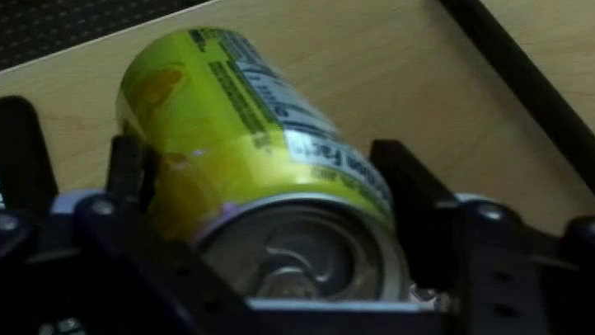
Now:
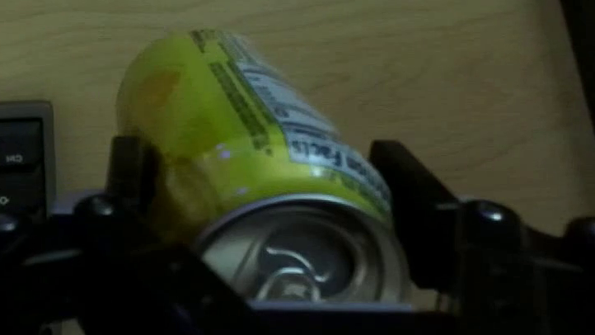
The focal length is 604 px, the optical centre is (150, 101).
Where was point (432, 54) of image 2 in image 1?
[393, 91]
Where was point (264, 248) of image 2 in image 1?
moved
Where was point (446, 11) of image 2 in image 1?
[391, 60]
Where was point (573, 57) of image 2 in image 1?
[491, 68]
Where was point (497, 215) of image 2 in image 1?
on the gripper
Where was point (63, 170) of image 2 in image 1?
hidden
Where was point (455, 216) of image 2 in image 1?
on the gripper
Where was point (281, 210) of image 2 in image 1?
moved
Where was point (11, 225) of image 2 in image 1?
on the gripper
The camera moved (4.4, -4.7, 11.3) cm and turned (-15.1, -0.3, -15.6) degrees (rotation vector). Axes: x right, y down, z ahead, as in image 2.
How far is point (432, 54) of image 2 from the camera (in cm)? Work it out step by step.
Same point in image 1: (393, 91)
Lens distortion: small
Corrected for the turn = (393, 91) rotated by (15.1, 0.3, 15.6) degrees = (418, -1)
Shift in y = -1 − 54 = -55 px
Pixels from centre = -1 − 101 = -102 px
Depth = (focal length × move down − pixels from centre × move ahead) ÷ shift = (604 × (-4.7) − (-102) × 11.3) ÷ (-55) = (-2838.8 − (-1152.6)) ÷ (-55) = -1686.2 ÷ (-55) = 30.7 cm
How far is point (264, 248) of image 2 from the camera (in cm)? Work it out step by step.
Same point in image 1: it moved, so can't triangulate
Depth ≈ 13.0 cm
